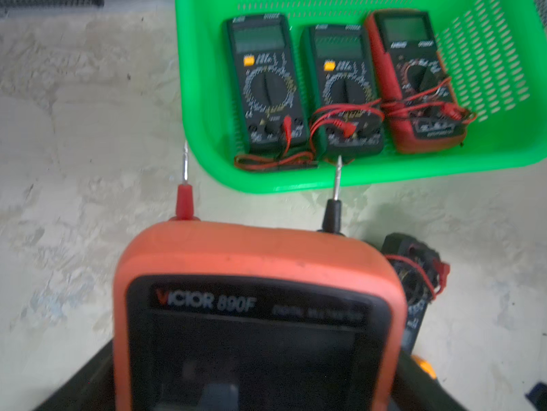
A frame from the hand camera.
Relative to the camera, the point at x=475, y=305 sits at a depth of 31.2cm.
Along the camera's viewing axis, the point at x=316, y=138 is 27.6cm out.
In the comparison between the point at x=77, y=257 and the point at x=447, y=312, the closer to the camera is the point at x=77, y=257.
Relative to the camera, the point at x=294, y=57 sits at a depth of 28.6cm.
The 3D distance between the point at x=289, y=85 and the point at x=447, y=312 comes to 32.1cm.
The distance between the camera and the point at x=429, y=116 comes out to 28.8cm.
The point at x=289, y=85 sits 27.4cm from the camera.
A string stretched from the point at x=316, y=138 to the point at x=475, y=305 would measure 27.8cm.
